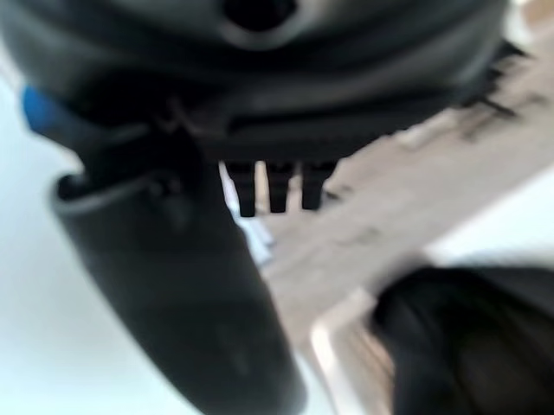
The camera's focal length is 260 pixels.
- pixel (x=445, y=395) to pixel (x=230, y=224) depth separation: 89 millimeters.
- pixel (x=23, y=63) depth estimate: 46 millimeters.
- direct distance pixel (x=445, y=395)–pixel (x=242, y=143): 196 millimeters.
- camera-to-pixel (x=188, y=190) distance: 60 millimeters.
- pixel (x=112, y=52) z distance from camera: 43 millimeters.
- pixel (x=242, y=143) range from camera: 60 millimeters.
